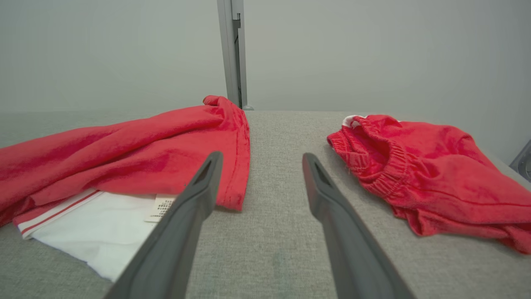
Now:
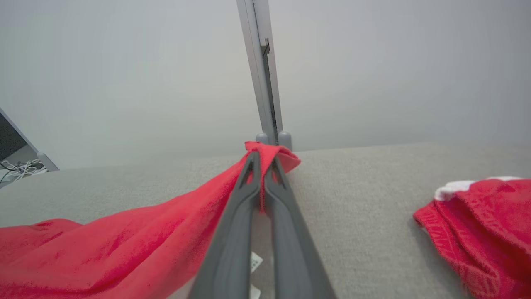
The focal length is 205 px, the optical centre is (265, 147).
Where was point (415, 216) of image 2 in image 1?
[328, 137]
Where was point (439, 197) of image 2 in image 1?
[345, 124]
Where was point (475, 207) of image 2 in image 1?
[366, 125]
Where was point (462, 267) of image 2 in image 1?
[346, 154]
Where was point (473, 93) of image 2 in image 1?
[405, 88]
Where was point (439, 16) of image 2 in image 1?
[382, 17]
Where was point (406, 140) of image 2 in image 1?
hidden
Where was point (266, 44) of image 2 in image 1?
[238, 18]
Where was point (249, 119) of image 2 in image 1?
[216, 90]
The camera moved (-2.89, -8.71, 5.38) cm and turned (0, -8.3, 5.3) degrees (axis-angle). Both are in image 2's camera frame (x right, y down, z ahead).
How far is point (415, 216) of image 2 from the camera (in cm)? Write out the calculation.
Match in image 1: (328, 137)
Lens distortion: small
With the camera's turn undone = (328, 137) rotated by (0, 8.3, -5.3) degrees = (361, 129)
Parallax in y = 129 - 216 = -87 px
Pixels from centre = 129 - 147 = -18 px
Depth = (focal length · move down - pixels from centre · move ahead) / parallax = (205 · (-8.71) - (-18) · 5.38) / (-87) = (-1785.55 - (-96.84)) / (-87) = -1688.71 / (-87) = 19.4 cm
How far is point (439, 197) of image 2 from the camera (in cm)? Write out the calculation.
Match in image 1: (345, 124)
Lens distortion: small
With the camera's turn undone = (345, 124) rotated by (0, 8.3, -5.3) degrees = (379, 113)
Parallax in y = 113 - 197 = -84 px
Pixels from centre = 113 - 147 = -34 px
Depth = (focal length · move down - pixels from centre · move ahead) / parallax = (205 · (-8.71) - (-34) · 5.38) / (-84) = (-1785.55 - (-182.92)) / (-84) = -1602.63 / (-84) = 19.1 cm
